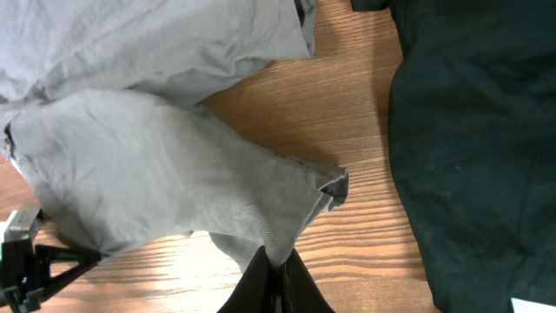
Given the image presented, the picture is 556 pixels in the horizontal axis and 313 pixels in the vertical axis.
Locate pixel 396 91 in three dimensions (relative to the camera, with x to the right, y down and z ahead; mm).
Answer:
(117, -62, 271)

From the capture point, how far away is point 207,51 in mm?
317

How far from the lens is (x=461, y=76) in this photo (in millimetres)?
257

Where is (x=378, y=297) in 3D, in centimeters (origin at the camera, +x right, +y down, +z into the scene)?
(12.8, 17.6, 34.7)

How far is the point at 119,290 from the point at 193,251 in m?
0.155

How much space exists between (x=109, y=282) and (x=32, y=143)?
23.6 centimetres

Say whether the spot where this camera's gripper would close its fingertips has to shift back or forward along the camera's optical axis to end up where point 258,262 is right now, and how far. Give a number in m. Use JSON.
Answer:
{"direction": "back", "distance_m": 0.018}

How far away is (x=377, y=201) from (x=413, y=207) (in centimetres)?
3.8

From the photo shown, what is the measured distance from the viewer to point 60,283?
14.45 inches

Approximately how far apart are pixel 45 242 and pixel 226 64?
403 mm

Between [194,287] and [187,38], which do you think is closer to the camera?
[187,38]

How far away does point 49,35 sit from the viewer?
36.6 cm

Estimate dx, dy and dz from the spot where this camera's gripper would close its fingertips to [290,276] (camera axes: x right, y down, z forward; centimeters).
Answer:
(0.4, -0.5, -2.7)

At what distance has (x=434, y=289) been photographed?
0.299 meters

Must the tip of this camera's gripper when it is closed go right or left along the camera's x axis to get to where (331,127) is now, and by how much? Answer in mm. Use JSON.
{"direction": "right", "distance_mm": 62}

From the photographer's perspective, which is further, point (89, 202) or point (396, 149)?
point (89, 202)

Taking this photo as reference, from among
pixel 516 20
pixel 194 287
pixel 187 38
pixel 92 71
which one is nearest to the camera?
pixel 516 20

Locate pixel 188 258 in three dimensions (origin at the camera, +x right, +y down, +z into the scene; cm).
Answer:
(-12.1, 14.4, 39.2)

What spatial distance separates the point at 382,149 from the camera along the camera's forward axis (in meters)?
0.308

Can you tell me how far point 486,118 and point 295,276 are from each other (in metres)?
0.281

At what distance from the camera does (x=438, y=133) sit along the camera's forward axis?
0.277 metres

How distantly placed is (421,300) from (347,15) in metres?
0.338

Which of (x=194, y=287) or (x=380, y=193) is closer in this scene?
(x=380, y=193)

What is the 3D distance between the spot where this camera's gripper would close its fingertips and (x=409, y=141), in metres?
0.242

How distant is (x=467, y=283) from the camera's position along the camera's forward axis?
0.944ft

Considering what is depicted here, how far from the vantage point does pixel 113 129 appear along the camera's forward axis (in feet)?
1.206

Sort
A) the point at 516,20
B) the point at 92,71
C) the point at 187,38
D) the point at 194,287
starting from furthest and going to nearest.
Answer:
the point at 194,287 > the point at 92,71 > the point at 187,38 > the point at 516,20
